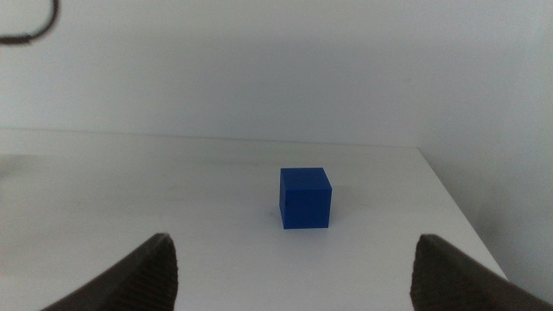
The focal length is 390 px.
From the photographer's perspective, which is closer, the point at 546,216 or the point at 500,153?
the point at 546,216

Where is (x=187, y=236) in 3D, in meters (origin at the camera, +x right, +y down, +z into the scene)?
(-0.088, 0.084, 0.415)

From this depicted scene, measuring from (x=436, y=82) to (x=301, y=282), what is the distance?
1.355ft

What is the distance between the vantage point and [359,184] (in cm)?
53.4

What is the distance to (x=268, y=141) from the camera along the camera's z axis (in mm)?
671

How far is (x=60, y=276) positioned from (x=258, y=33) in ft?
1.381

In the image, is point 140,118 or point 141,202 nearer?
point 141,202

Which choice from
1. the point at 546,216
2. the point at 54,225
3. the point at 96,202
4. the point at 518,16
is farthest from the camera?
the point at 518,16

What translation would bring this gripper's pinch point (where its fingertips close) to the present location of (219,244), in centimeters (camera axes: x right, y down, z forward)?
(-6.0, 5.8, 28.3)

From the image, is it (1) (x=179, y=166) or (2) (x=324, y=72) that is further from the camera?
(2) (x=324, y=72)

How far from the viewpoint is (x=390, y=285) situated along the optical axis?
0.355 m

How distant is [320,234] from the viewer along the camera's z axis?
0.425 metres

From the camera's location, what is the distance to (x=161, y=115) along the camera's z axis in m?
0.663

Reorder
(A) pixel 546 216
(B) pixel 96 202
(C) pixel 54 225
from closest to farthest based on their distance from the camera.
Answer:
(C) pixel 54 225
(B) pixel 96 202
(A) pixel 546 216

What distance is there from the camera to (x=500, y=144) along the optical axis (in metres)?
0.639

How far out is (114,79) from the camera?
2.106 ft

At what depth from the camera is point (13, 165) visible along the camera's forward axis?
1.835 feet

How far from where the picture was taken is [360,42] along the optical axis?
0.592 m

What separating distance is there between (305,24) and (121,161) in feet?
1.122

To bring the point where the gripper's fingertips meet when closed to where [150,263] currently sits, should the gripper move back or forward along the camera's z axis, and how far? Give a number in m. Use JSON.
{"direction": "back", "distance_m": 0.021}

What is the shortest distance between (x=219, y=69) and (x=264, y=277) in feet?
1.223

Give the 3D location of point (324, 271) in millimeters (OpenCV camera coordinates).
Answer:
(51, 108, 369)

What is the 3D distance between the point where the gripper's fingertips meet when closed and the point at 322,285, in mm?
250

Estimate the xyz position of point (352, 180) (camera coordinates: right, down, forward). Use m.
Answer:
(0.115, 0.032, 0.545)

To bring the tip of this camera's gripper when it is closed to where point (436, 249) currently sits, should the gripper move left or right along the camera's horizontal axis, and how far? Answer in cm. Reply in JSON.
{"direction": "right", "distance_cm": 3.6}

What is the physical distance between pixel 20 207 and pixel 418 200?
481 mm

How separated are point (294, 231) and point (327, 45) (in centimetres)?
31.0
